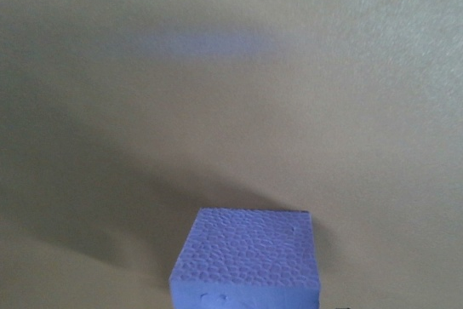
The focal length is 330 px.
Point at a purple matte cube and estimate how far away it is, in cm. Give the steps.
Position in the image: (244, 278)
Endpoints: (172, 295), (318, 300)
Size in the image = √((318 - 172)² + (300 - 295)²) = 146 px
Physical size ≈ 5.6 cm
Distance from the camera = focal length × physical size / size in the image = 330 × 5.6 / 146 = 12.7 cm
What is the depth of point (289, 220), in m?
0.17
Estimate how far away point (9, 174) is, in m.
0.17
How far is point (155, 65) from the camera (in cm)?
14.4
